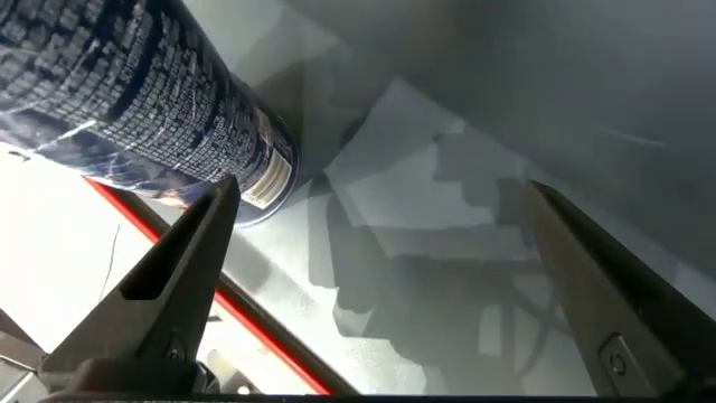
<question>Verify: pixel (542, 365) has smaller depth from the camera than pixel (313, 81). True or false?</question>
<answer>True</answer>
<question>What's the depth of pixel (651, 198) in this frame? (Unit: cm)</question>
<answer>Around 18.9 centimetres</answer>
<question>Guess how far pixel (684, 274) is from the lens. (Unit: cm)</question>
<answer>Around 18.0 centimetres</answer>
